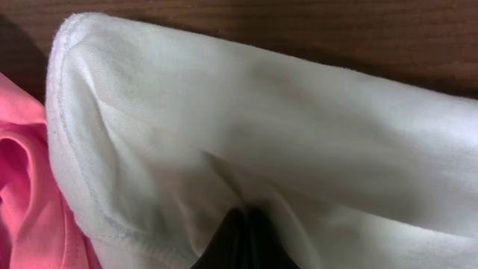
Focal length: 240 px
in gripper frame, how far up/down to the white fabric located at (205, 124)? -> up: 30 mm
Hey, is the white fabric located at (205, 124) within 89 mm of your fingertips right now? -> yes
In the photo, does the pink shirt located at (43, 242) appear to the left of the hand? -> yes
